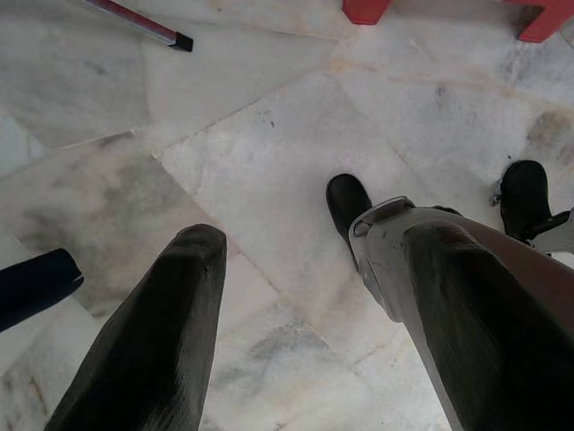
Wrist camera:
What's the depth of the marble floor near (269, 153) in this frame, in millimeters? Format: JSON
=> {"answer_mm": 635}
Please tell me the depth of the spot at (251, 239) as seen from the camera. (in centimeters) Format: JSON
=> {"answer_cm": 65.5}
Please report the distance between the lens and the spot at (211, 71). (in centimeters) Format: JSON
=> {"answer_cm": 62.2}
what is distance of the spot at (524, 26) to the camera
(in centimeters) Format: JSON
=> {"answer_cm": 59.5}
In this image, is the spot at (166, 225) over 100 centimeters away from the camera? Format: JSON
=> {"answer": false}
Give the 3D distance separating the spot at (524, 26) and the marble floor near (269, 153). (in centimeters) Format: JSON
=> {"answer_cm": 46.6}
